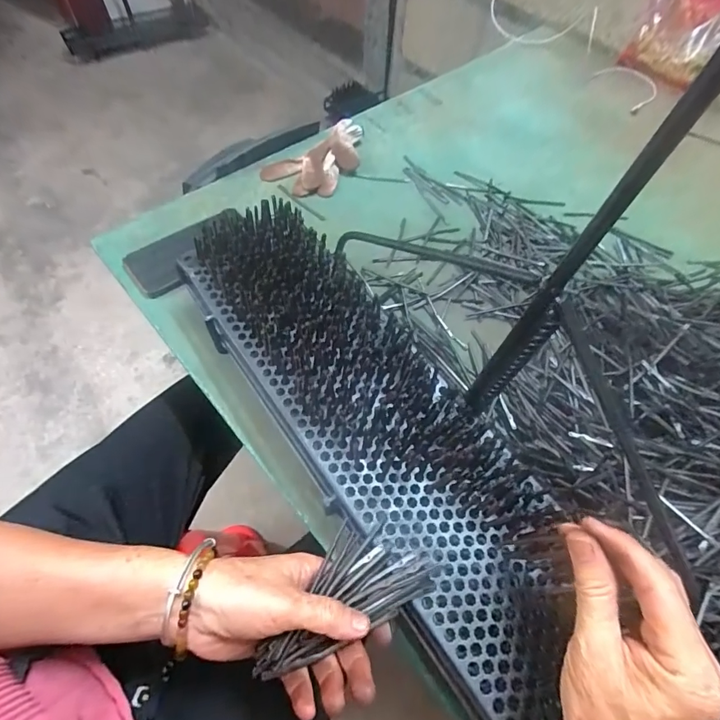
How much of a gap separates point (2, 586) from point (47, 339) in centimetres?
118.8

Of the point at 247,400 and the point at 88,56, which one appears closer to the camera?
the point at 247,400

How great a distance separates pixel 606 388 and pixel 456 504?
23.6 centimetres

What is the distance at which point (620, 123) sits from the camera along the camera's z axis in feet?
2.47

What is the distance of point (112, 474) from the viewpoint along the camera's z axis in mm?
496

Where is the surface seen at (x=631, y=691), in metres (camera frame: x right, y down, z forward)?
(0.130, 0.158, 0.197)

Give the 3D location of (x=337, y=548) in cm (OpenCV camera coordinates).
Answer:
(-1.7, 13.8, 30.3)

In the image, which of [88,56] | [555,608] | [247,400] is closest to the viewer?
[555,608]

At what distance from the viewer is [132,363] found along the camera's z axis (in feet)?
3.74

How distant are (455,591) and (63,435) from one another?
3.606 feet

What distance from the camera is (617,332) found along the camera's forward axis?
47.7 centimetres

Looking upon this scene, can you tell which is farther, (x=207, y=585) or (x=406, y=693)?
(x=406, y=693)

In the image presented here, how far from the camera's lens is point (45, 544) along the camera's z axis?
28.0 centimetres

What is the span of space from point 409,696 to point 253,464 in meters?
0.60

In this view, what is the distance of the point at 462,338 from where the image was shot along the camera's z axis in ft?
1.67

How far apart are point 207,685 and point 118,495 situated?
23.2cm

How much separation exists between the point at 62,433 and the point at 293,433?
991 mm

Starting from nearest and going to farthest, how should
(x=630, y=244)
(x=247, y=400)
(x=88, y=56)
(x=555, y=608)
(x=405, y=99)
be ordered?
(x=555, y=608), (x=247, y=400), (x=630, y=244), (x=405, y=99), (x=88, y=56)

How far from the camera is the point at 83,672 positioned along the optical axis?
1.043 ft

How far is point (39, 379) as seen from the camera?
3.789 ft

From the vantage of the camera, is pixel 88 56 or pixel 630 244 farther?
pixel 88 56

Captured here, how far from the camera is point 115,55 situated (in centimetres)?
178.6

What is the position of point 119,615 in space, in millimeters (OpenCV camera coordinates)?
(-152, 162, 261)
